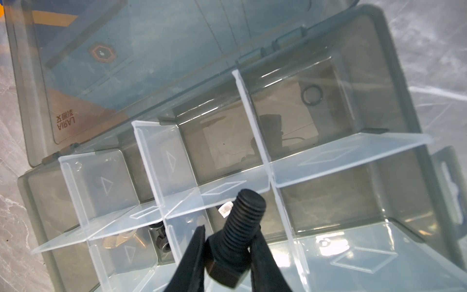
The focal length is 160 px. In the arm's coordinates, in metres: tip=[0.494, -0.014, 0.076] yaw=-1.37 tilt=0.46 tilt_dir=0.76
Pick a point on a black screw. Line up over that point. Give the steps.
Black screw: pixel (242, 222)
Spot straight below the gripper: (242, 194)
Gap right in the picture ~ 0.013 m
Gap up in the picture ~ 0.018 m (measured in the arm's xy plane; from this camera angle, the point appears below the landing spot)
Picture right, in the arm's axes = (cos(yaw), sin(yaw)) = (cos(-1.37), sin(-1.37)) = (0.199, -0.980)
Picture up, in the arm's axes = (-sin(yaw), cos(yaw)) = (0.980, 0.199)
Move = gap right * picture right + gap up * picture up = 0.013 * (0.199, -0.980) + 0.018 * (0.980, 0.199) = (0.020, -0.009) m
New position = tip + move = (0.494, -0.014) + (0.020, -0.009) = (0.514, -0.023) m
Distance to move = sqrt(0.020**2 + (-0.009)**2) = 0.022 m
Lined up already (within 0.02 m)? 0.022 >= 0.02, so no
